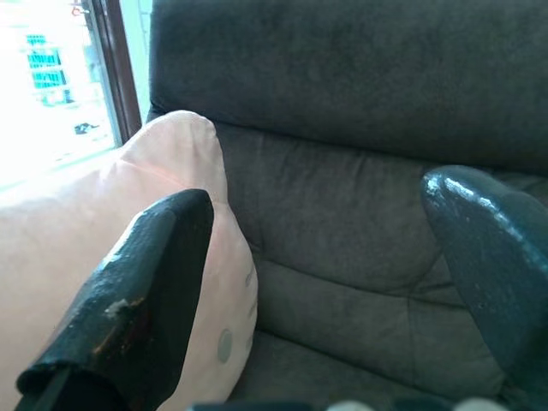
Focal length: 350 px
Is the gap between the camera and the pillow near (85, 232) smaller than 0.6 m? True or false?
true

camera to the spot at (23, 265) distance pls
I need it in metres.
~0.239 m

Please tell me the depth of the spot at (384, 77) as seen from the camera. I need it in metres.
~0.419 m

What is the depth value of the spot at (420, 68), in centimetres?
~40.2 cm

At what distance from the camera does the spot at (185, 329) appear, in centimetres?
~7.7 cm

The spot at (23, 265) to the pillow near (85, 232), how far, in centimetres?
~4.7 cm

